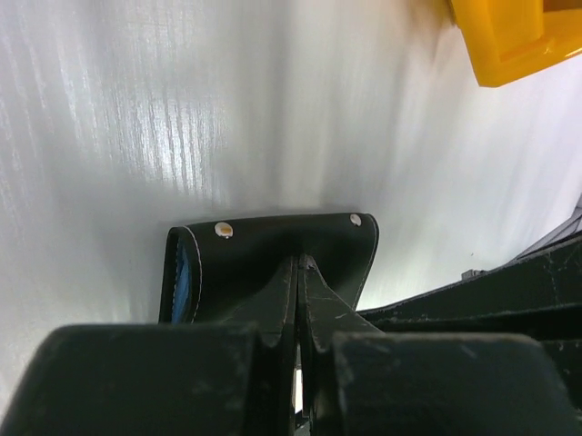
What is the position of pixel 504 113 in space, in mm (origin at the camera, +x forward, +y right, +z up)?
(253, 150, 76)

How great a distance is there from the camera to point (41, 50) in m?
0.079

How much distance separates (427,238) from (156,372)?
0.789ft

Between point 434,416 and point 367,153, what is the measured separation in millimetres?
149

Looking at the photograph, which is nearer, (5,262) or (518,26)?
(5,262)

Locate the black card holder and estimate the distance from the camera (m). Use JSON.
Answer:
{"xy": [265, 250], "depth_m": 0.129}

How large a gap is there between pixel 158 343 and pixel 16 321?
9.1cm

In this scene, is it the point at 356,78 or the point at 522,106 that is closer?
the point at 356,78

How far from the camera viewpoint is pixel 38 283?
96mm

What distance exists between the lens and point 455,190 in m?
0.248

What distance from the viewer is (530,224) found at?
1.383ft

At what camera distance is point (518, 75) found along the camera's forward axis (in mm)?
157

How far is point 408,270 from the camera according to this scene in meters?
0.247

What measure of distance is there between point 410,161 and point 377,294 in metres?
0.089

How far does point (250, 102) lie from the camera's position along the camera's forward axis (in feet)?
0.386

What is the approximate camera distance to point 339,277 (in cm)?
16.7

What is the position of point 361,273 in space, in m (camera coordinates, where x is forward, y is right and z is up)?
(0.176, 0.033, -0.027)

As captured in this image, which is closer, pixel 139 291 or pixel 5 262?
pixel 5 262
